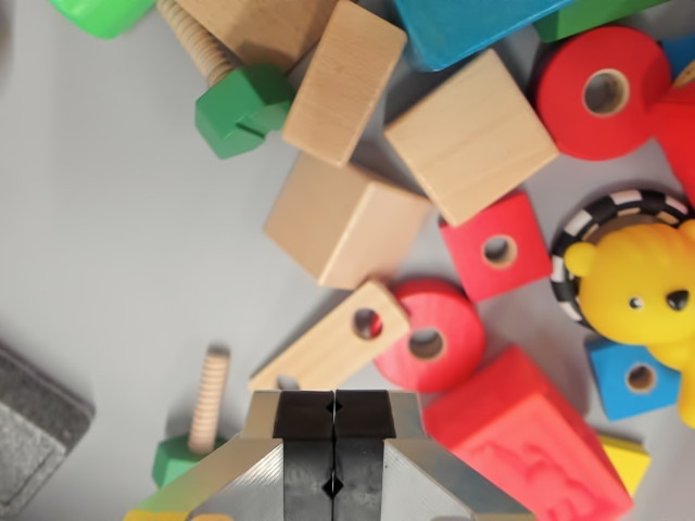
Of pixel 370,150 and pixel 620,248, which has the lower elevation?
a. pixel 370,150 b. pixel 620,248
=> a.
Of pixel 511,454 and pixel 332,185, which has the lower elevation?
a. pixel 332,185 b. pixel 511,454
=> a.
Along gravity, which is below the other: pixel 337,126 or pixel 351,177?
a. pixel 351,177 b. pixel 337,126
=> a.
